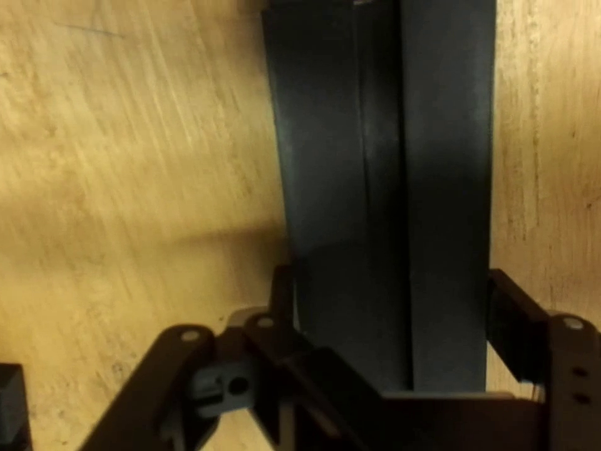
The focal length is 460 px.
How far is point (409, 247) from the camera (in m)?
0.148
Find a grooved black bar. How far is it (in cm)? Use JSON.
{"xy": [448, 25], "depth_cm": 12.5}
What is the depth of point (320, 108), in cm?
13.4
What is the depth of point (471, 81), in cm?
13.0
